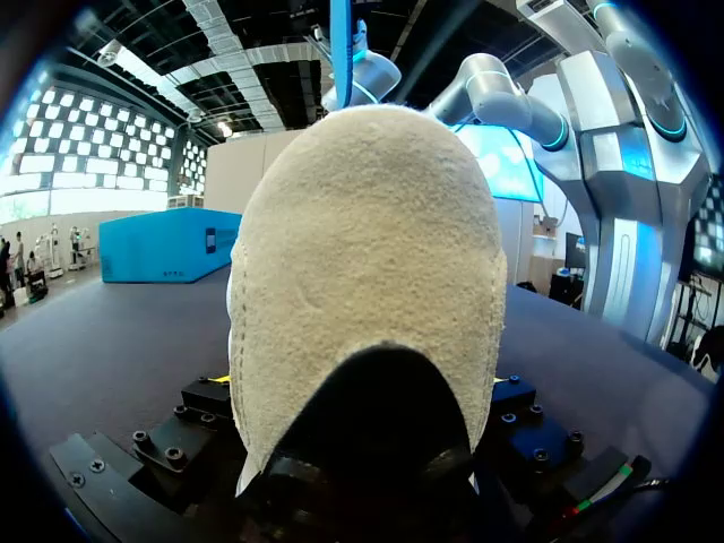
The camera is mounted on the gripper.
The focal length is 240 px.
Input: What's the depth of the point at (283,141) in this frame in mm? Leave out the unit.
Output: 2086
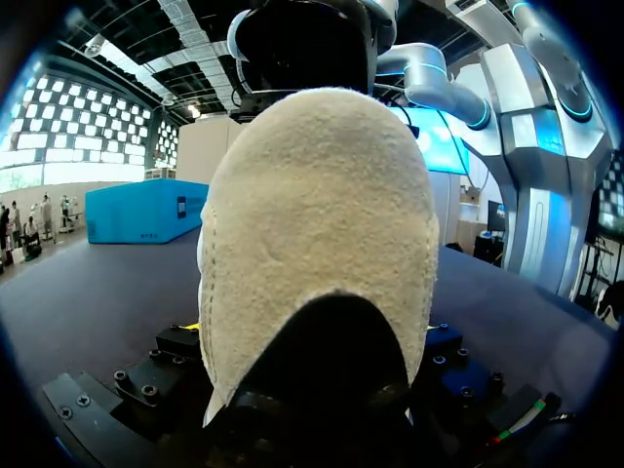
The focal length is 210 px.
Input: What's the depth of the point at (487,240) in this frame in mm? Leave out the unit.
Output: 1691
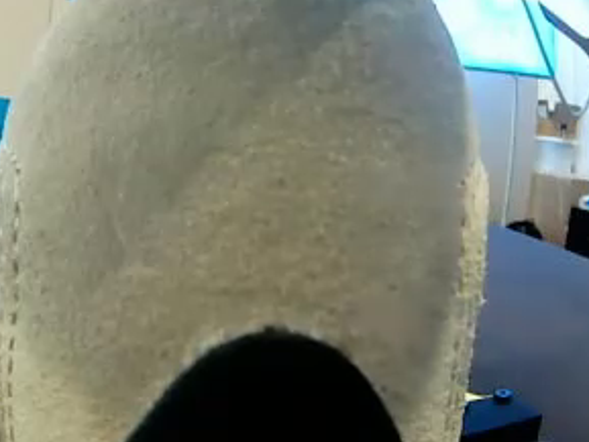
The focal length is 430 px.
Input: What's the depth of the point at (371,168) in this frame in mm? Leave out the unit.
Output: 57
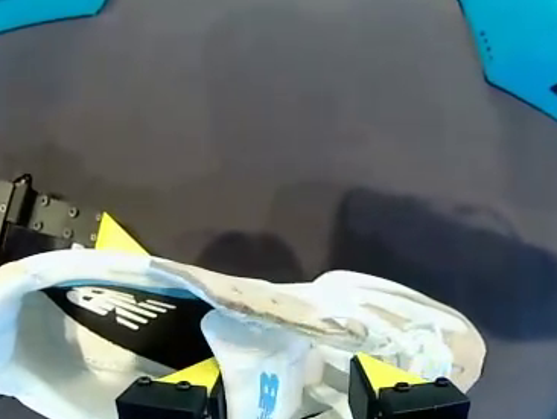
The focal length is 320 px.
Input: What's the depth of the point at (169,31) in this frame in mm? Leave out the unit.
Output: 230
